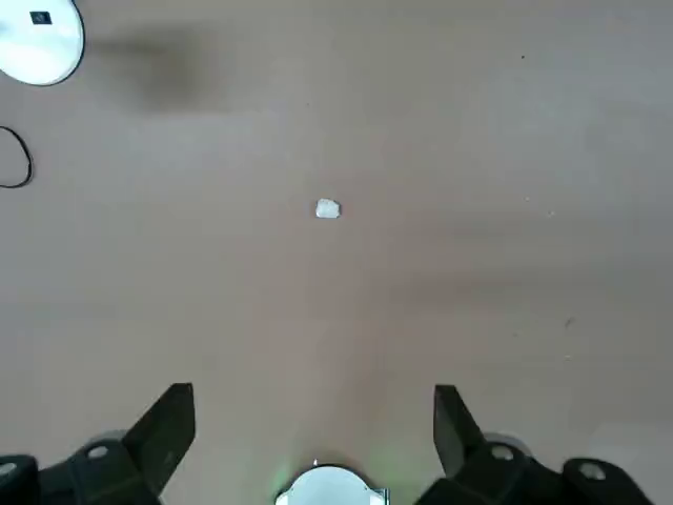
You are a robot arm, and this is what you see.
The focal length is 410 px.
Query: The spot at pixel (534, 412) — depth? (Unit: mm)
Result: 669 millimeters
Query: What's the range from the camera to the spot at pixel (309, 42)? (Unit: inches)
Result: 21.9 inches
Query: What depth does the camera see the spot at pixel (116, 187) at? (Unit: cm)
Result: 60.9 centimeters
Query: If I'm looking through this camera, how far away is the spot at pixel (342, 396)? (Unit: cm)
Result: 67.3 centimeters
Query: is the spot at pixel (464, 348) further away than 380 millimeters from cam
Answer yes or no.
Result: yes
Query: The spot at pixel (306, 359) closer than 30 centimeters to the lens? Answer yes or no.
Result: no
